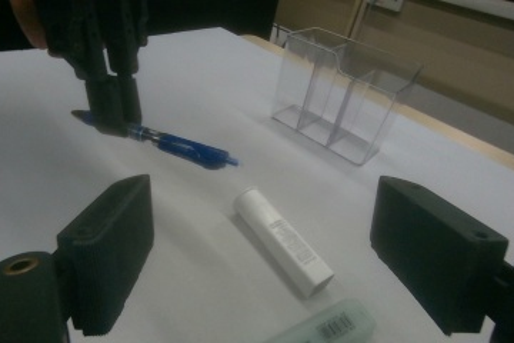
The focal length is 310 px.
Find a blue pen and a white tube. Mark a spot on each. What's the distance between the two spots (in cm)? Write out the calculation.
Blue pen: pixel (212, 157), depth ~ 19.9 cm
White tube: pixel (309, 272), depth ~ 20.1 cm
Difference across the image ~ 9.7 cm
Depth difference = 20.1 - 19.9 = 0.2 cm
Straight-line distance = sqrt(difference across the image**2 + depth difference**2) = sqrt(9.7**2 + 0.2**2) = 9.7 cm
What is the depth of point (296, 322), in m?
0.195
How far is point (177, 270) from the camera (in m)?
0.212
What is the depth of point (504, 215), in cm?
30.4
